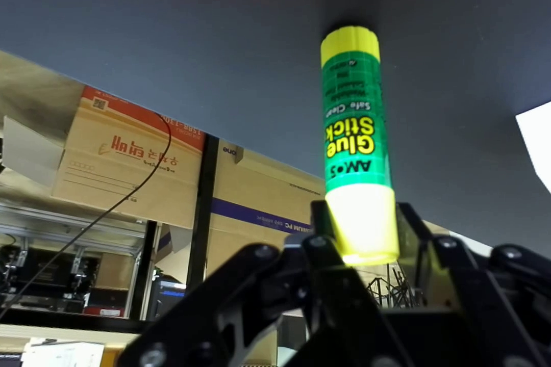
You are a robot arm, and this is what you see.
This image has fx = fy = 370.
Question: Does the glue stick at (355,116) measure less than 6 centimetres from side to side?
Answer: Yes

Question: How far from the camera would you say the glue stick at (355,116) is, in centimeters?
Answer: 16.6 centimetres

